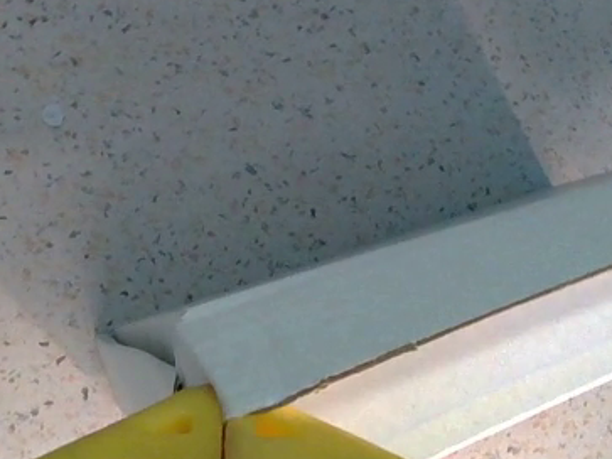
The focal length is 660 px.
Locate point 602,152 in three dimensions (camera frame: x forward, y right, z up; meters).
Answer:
(0.308, 0.130, 0.035)

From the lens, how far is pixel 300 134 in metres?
0.248

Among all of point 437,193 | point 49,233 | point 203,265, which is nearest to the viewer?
point 49,233

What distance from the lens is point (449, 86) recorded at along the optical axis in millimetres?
275

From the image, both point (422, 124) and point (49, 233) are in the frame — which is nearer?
point (49, 233)

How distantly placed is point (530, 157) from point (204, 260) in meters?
0.149

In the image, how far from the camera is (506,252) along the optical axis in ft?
0.450

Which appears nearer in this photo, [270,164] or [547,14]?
[270,164]

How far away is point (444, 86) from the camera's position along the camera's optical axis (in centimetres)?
27.4

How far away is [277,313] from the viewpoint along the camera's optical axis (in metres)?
0.112

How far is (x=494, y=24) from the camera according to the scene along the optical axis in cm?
28.5

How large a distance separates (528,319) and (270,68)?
149 mm

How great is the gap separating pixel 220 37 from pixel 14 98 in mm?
76

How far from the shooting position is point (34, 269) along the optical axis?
20.8cm

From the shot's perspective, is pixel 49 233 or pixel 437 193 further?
pixel 437 193

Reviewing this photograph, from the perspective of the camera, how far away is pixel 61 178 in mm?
212

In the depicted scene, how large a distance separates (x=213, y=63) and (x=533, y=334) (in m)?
0.152

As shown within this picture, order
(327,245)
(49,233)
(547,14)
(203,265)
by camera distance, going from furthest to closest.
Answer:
(547,14), (327,245), (203,265), (49,233)

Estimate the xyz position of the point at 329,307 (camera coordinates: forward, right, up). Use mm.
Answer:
(115, 4, -13)

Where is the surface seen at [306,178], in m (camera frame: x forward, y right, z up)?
(0.249, -0.001, 0.020)

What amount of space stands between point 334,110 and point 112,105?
0.279 feet

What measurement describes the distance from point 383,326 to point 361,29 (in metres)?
0.173

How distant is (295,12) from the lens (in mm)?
247
